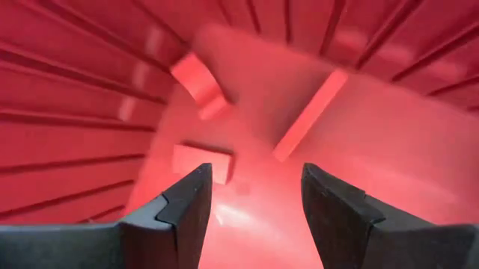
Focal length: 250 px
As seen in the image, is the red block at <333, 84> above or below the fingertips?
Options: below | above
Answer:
above
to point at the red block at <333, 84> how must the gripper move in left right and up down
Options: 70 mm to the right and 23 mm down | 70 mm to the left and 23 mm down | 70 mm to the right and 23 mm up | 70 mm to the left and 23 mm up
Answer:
70 mm to the right and 23 mm up
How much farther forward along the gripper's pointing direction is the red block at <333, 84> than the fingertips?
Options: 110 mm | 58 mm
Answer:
110 mm
